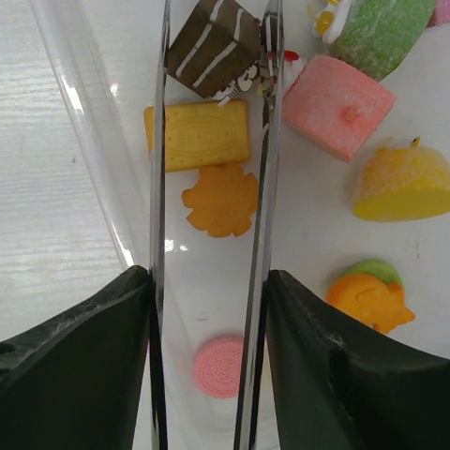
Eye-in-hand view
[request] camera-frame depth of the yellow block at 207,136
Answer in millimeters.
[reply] The depth is 220 millimeters.
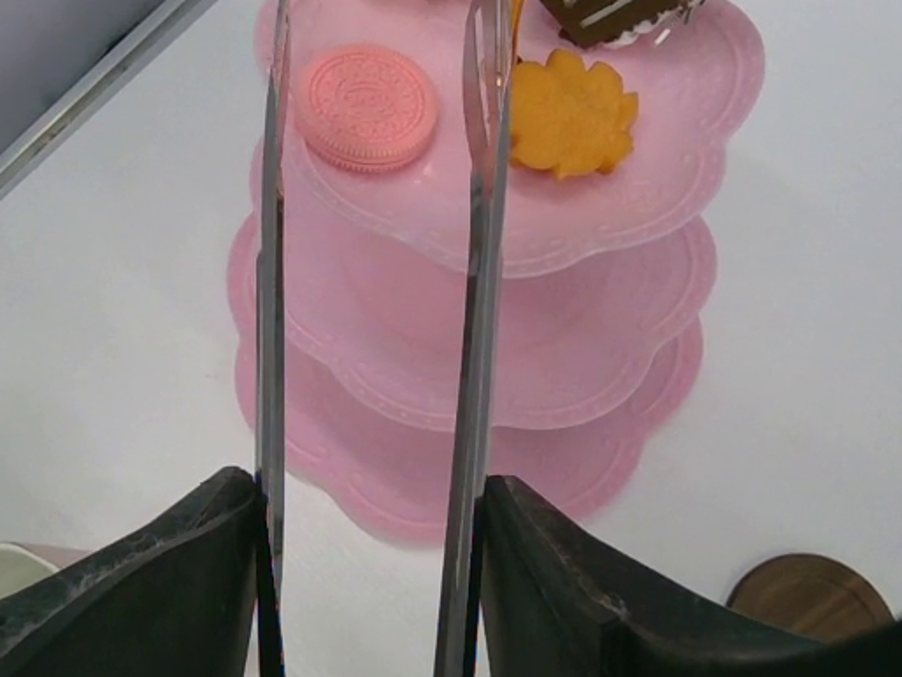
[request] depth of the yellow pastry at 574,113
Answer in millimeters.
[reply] The depth is 222 millimeters.
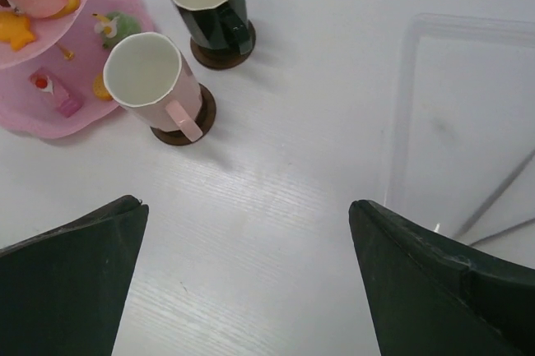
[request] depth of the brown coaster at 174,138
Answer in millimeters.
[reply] The depth is 452 millimeters.
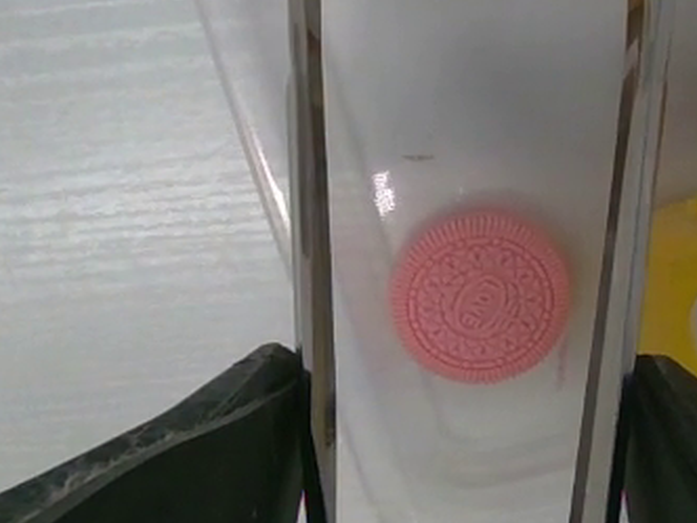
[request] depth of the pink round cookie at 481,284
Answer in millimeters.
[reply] The depth is 221 millimeters.
